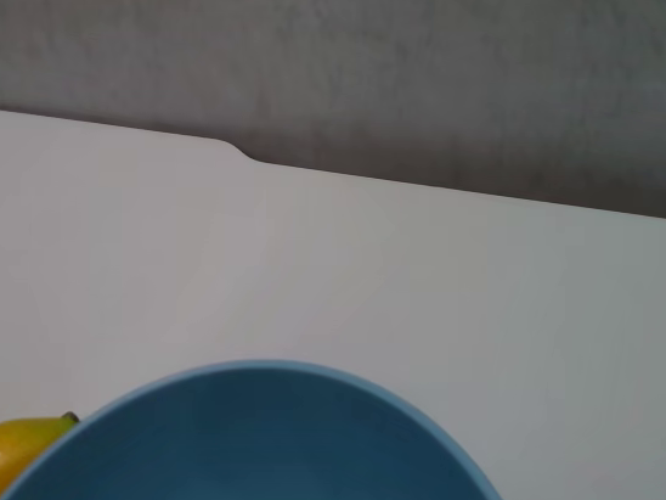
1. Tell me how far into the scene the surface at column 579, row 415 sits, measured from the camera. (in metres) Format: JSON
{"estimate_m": 0.352}
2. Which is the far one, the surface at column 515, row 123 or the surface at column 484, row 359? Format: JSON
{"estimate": "surface at column 515, row 123"}
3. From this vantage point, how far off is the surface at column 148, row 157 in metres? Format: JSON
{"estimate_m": 0.623}
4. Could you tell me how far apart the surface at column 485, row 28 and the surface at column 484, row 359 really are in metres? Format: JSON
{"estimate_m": 0.220}
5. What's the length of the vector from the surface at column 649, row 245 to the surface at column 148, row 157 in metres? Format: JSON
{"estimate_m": 0.396}
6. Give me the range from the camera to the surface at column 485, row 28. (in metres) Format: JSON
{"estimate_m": 0.477}
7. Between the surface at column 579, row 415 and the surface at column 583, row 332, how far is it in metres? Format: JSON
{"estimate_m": 0.059}
